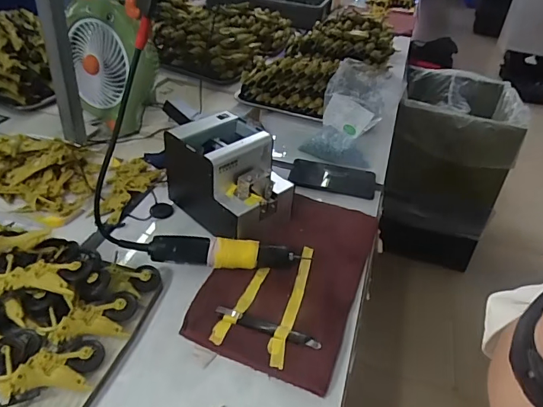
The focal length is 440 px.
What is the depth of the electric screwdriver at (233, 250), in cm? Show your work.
Edges: (148, 247), (300, 259)
Real size across the view ≈ 22.4 cm
Size in the image = √((300 - 148)² + (259 - 247)²) = 152 px
Distance from the camera = focal length · real size / size in the image = 440 · 22.4 / 152 = 64.8 cm
